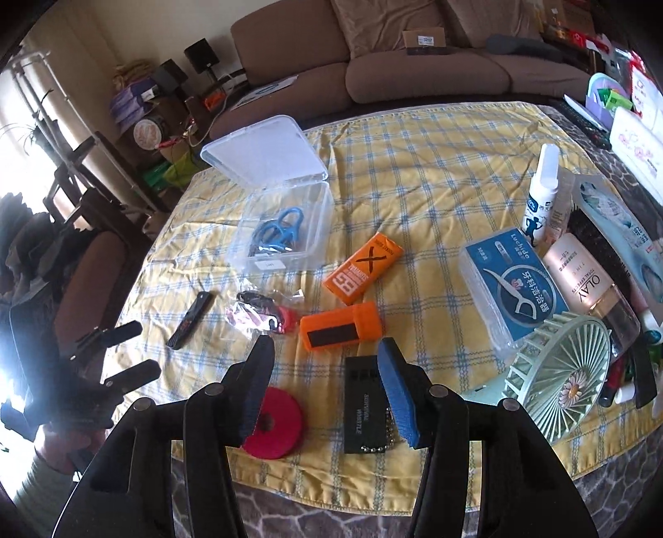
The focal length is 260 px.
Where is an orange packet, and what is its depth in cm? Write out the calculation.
Position in the image: (348, 282)
Edges: (335, 295), (390, 240)
Apparent size = √((390 − 335)² + (295 − 240)²) = 78 px
Actual size ≈ 6.7 cm
Depth = focal length × actual size ÷ apparent size = 260 × 6.7 ÷ 78 = 22.3 cm
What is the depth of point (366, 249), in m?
0.221
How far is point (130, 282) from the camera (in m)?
0.694
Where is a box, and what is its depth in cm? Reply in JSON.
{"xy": [268, 157], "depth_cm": 23.7}
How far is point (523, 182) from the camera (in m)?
0.210
